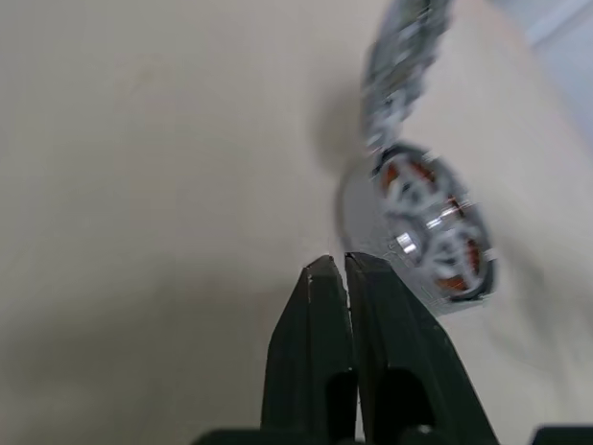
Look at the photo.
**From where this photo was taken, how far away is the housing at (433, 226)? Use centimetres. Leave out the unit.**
19.7

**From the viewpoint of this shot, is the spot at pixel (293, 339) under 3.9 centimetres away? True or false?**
False

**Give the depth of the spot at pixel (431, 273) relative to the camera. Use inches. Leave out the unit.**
7.0

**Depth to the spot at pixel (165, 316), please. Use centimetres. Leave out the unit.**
11.8

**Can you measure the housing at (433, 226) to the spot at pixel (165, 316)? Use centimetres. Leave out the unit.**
14.0

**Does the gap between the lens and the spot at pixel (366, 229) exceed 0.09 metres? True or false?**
True

